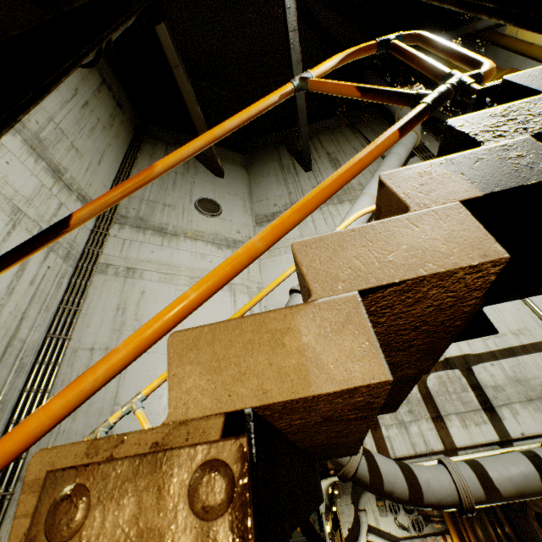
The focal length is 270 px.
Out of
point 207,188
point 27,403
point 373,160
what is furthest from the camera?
point 207,188

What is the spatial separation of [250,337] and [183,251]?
638 centimetres

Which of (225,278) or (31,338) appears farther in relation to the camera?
(31,338)

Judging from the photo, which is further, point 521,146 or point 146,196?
point 146,196

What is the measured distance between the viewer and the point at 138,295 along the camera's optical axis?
18.1 ft

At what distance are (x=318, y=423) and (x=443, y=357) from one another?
17.8 ft

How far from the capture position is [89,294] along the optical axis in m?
5.14

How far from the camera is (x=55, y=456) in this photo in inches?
25.0

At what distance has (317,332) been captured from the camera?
69cm

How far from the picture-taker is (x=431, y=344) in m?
1.13

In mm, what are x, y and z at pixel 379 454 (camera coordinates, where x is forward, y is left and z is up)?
(4090, -1642, -2767)

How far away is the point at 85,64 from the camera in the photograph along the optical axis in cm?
401

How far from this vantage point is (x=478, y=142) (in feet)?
3.32

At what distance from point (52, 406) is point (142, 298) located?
16.7 ft

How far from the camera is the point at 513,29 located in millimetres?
7547

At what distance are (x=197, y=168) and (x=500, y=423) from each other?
32.6ft

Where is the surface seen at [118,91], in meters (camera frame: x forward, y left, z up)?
(8.65, 4.88, 5.72)

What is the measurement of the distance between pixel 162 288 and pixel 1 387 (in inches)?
110

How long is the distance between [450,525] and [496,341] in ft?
59.4

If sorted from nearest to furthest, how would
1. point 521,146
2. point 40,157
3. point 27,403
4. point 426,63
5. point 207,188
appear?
point 521,146 < point 426,63 < point 27,403 < point 40,157 < point 207,188

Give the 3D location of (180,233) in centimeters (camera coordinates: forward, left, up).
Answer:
(707, 235, 98)

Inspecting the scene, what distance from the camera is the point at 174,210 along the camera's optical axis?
7516 millimetres
